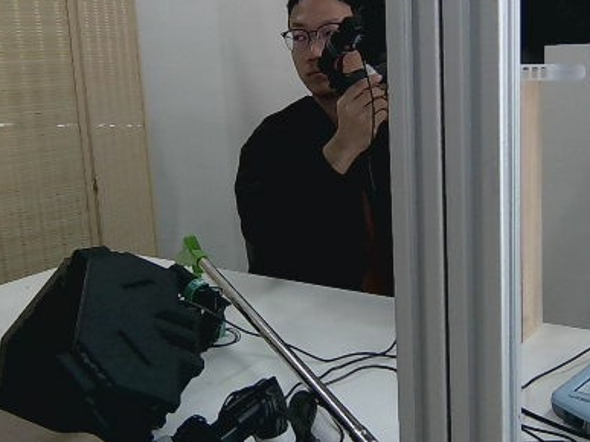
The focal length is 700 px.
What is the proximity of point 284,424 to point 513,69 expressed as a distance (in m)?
0.45

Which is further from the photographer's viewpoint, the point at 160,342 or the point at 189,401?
the point at 189,401

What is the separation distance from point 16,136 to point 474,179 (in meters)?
1.97

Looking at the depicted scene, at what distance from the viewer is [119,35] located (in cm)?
239.8

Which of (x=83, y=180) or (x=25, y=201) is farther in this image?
(x=83, y=180)

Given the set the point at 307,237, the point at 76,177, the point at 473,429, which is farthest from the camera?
the point at 76,177

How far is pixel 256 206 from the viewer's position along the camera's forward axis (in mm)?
1483

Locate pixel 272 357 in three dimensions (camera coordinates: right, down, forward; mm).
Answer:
(-32, 197, 1044)

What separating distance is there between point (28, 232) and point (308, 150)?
111.5cm

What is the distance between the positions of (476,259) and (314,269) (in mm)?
1094

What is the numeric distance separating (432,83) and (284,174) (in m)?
1.10

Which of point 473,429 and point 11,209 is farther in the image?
point 11,209

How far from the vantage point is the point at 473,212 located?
35.0 cm

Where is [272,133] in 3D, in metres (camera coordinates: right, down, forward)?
(-0.048, -0.183, 1.465)

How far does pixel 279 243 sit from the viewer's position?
4.827ft

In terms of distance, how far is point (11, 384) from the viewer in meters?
0.75

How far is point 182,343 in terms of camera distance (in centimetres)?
84.4

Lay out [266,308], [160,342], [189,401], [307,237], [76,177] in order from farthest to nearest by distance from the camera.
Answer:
[76,177]
[307,237]
[266,308]
[189,401]
[160,342]

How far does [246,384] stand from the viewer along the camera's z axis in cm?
97.0

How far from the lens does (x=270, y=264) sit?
1.51 meters

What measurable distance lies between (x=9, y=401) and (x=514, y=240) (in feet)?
1.91

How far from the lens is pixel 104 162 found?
2357 mm

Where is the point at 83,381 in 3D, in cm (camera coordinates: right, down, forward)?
(-20.9, 15.8, 72.5)
